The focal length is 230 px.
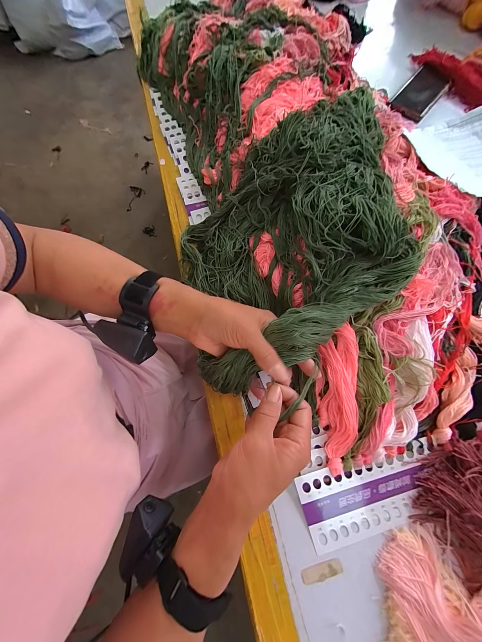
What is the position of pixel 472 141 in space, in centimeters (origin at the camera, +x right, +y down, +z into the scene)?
(44.4, -34.3, 44.3)

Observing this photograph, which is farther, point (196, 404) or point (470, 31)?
point (470, 31)

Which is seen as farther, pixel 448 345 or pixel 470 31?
pixel 470 31

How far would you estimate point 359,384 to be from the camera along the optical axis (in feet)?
0.944

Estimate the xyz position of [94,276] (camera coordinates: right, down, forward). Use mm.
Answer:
(-160, -49, 253)

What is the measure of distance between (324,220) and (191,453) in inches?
15.82

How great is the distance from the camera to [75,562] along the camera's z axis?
5.99 inches

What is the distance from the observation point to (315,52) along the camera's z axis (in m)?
0.426

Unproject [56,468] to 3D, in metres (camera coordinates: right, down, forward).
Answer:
(-0.128, 0.103, 0.161)

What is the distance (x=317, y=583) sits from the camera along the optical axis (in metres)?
0.261

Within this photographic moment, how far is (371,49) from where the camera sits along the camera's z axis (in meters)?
0.663

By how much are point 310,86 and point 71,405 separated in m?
0.608

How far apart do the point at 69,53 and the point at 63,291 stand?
2371 millimetres

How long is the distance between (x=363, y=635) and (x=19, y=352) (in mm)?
433

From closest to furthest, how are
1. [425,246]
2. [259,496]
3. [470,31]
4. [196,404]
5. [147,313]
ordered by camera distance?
[259,496]
[147,313]
[425,246]
[196,404]
[470,31]

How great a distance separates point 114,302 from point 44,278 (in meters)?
0.078

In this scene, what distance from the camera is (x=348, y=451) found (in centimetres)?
27.9

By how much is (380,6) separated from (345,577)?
122.7 cm

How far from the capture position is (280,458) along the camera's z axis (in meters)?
0.205

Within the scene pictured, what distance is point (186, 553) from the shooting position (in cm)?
20.5

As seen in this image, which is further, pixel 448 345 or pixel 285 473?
pixel 448 345

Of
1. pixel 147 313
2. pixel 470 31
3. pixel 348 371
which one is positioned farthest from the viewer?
pixel 470 31

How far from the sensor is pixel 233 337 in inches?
9.18
